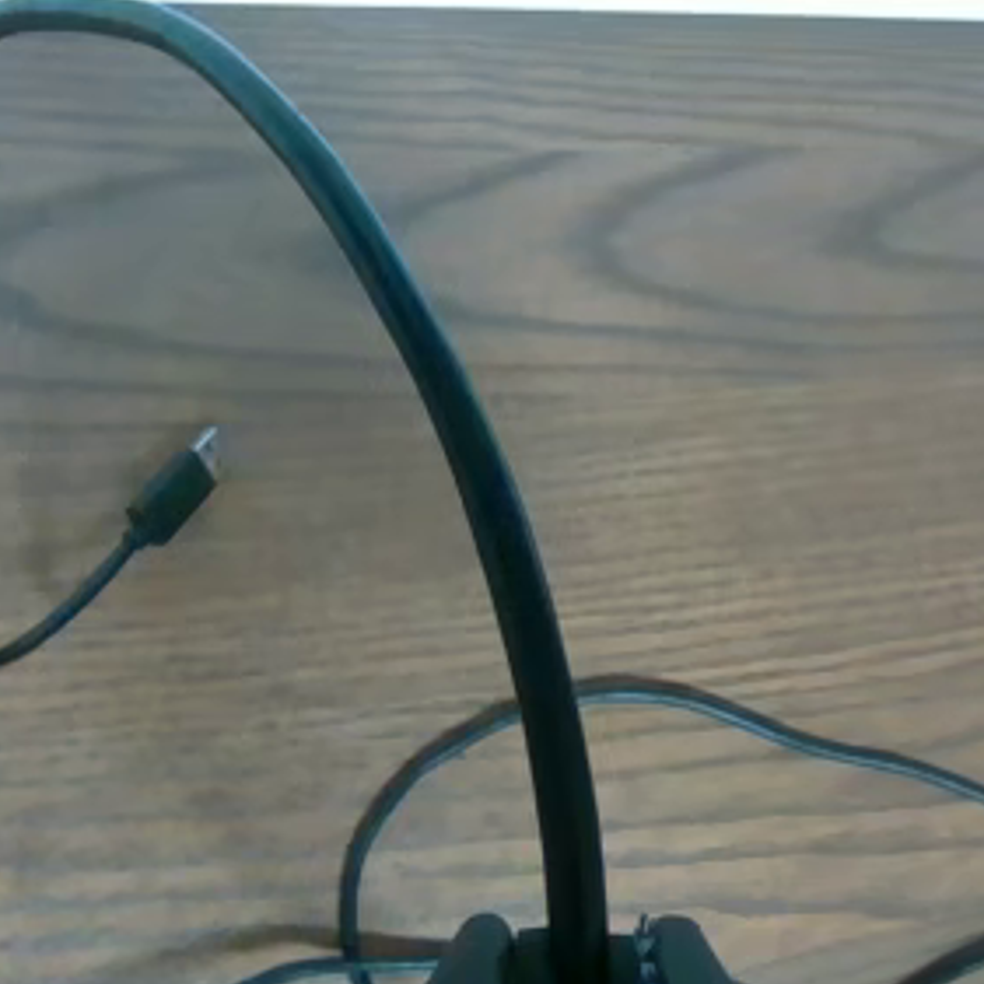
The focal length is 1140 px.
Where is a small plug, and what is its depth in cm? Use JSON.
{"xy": [183, 477], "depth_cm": 34.1}
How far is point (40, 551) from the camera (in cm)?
32.7
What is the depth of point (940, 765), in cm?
38.1
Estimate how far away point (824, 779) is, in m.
0.37
